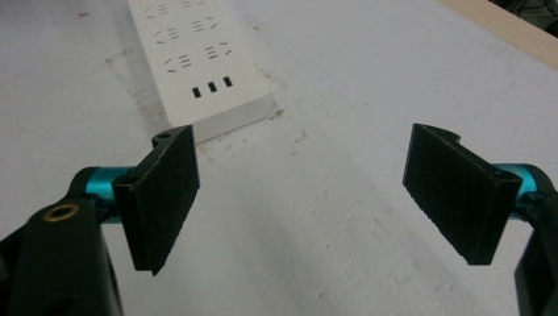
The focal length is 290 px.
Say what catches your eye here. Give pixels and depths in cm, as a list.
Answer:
- strip [198, 59]: 25.5 cm

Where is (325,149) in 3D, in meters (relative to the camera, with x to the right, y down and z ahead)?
(0.041, -0.008, 0.246)

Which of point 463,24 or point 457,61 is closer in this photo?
point 457,61

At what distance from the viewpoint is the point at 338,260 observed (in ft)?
0.660

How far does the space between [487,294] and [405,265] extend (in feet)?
0.179

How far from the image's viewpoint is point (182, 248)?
20.5 cm

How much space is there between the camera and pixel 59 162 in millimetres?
239

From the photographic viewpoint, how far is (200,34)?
0.271m

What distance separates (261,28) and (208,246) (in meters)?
0.243

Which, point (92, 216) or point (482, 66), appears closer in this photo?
point (92, 216)

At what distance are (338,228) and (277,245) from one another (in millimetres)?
48

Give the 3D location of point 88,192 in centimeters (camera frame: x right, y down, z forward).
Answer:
(-5.3, 1.0, 7.9)

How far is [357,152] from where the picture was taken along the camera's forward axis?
0.801ft

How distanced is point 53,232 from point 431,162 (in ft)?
0.353

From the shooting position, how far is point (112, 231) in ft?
0.688

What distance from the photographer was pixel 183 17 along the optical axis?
285 mm

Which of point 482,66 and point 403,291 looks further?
point 482,66

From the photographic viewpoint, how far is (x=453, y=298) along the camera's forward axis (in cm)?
18.9
